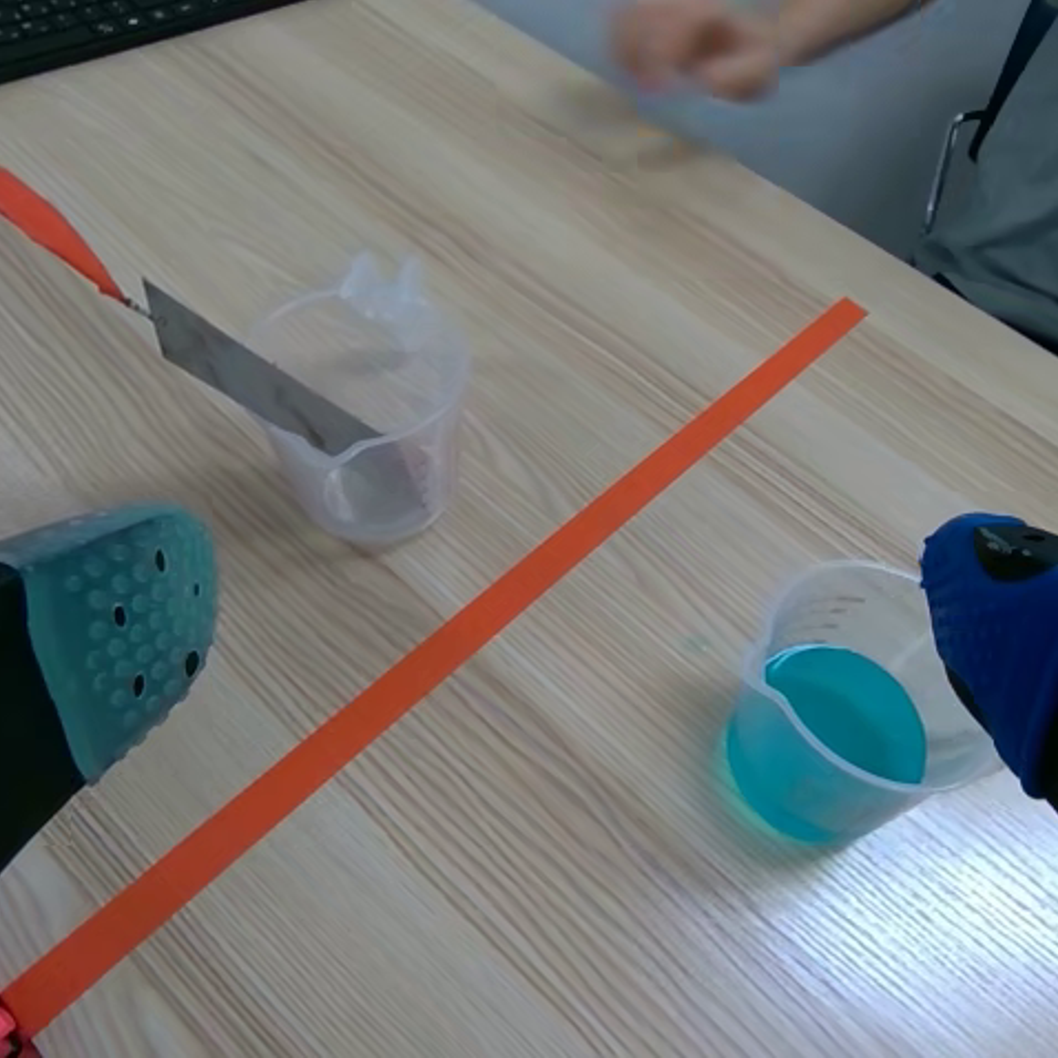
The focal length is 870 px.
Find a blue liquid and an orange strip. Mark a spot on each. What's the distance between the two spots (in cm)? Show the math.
Blue liquid: at (851, 704), depth ≈ 36.3 cm
Orange strip: at (54, 981), depth ≈ 29.6 cm
Gap in the image plane ≈ 30.2 cm
Depth gap = 36.3 − 29.6 = 6.7 cm
Distance = √(gap in the image plane² + depth gap²) = √(30.2² + 6.7²) = 30.9 cm
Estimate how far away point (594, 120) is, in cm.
62.8
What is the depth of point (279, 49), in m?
0.62
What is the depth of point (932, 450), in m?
0.49
